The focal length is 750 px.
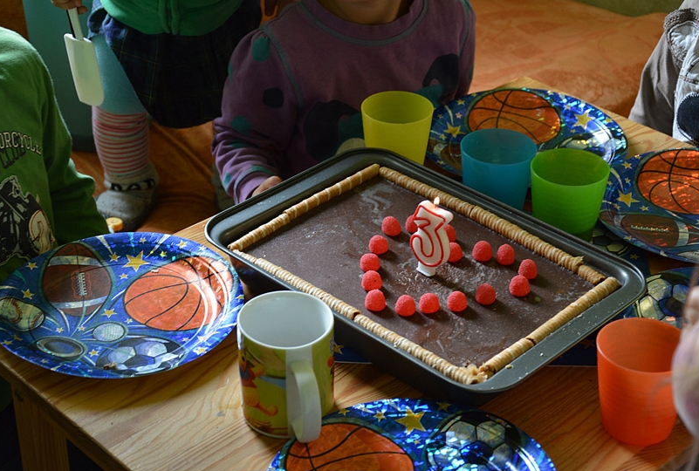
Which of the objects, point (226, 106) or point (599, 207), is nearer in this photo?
point (599, 207)

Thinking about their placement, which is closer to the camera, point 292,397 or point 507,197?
point 292,397

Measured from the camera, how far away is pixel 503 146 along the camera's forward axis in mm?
1013

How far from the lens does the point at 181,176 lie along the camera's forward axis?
1.92 m

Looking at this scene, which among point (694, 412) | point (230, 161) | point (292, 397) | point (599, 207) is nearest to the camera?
point (694, 412)

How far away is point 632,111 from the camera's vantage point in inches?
65.1

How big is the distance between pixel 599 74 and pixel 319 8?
1.18 meters

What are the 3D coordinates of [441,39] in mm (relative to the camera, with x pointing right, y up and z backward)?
(155, 331, -1265)

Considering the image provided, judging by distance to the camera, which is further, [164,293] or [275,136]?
[275,136]

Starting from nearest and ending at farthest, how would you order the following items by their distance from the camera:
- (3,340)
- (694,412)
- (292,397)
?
(694,412) < (292,397) < (3,340)

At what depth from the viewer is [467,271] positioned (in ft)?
2.68

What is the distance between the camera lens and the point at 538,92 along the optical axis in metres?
1.23

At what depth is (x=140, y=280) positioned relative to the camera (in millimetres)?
855

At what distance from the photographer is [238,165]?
1105 millimetres

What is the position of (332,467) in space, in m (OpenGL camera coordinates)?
(-0.01, -0.20, -0.64)

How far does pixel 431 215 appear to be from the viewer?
2.57 ft

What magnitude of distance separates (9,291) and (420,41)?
75 centimetres

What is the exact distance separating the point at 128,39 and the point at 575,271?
1.10 m

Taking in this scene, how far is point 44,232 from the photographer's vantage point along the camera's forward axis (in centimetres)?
103

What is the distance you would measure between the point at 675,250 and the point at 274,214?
48cm

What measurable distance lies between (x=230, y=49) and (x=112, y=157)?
1.32 feet

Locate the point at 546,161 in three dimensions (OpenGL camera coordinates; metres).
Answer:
(0.25, 0.09, -0.95)

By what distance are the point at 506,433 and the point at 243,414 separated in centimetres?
24
